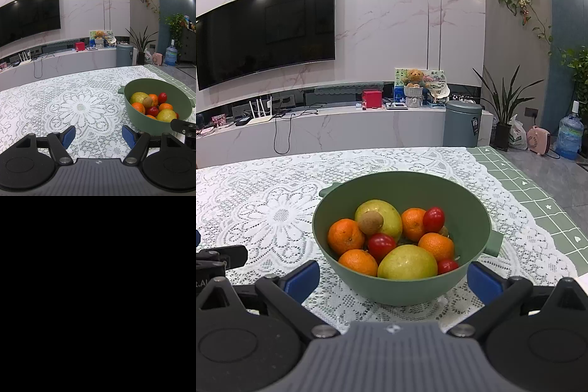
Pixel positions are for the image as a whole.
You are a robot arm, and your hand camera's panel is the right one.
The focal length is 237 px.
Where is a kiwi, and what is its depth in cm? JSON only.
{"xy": [370, 222], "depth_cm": 26.3}
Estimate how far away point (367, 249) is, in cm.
27.3
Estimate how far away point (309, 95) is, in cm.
166.5
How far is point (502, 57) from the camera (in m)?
1.59
